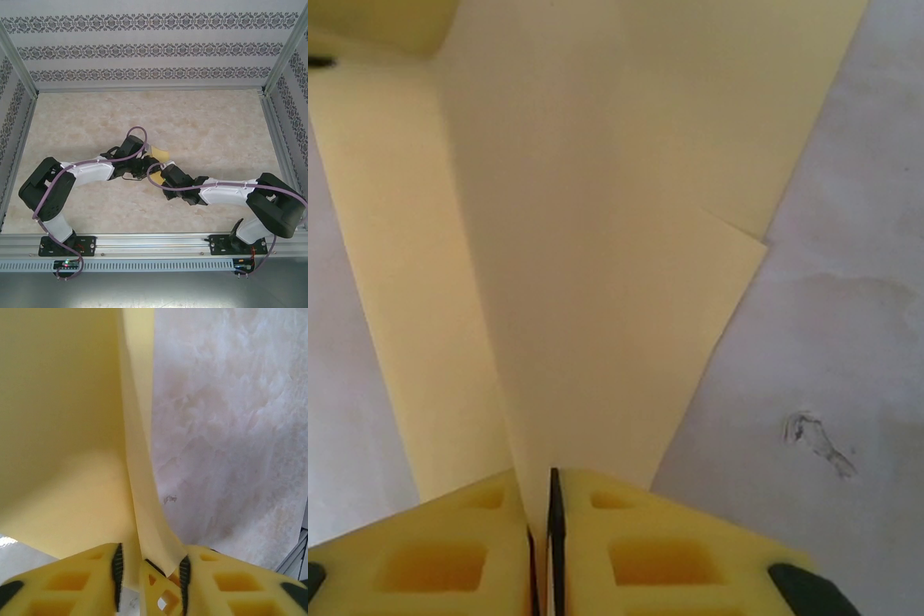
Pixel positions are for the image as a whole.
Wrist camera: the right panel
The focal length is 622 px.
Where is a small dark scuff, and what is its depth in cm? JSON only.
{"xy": [822, 442], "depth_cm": 10.5}
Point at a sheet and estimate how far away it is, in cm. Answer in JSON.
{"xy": [625, 195], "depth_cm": 11.1}
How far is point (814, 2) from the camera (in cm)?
11.5
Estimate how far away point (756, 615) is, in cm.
5.6
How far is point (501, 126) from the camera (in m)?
0.113
